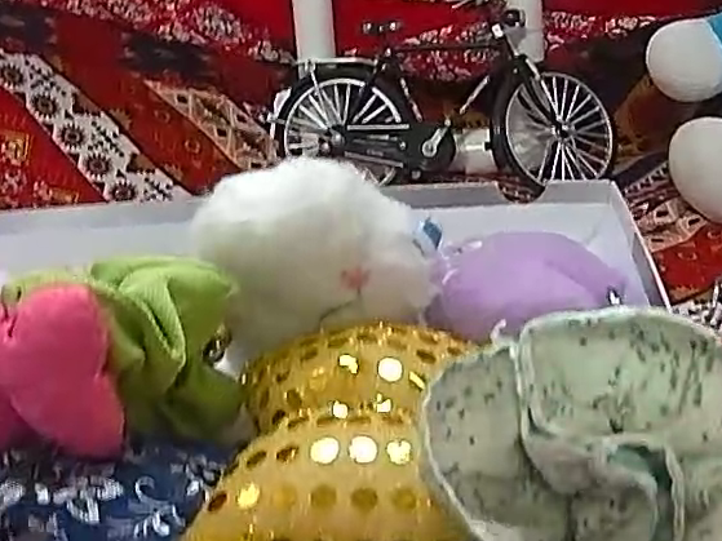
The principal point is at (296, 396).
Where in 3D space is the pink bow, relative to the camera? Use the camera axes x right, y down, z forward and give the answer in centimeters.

(-5.7, 1.2, 22.9)

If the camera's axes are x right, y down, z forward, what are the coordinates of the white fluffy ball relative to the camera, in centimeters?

(1.3, -2.1, 26.7)

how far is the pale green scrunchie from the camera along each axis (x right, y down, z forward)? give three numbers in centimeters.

(6.6, 2.6, 18.1)

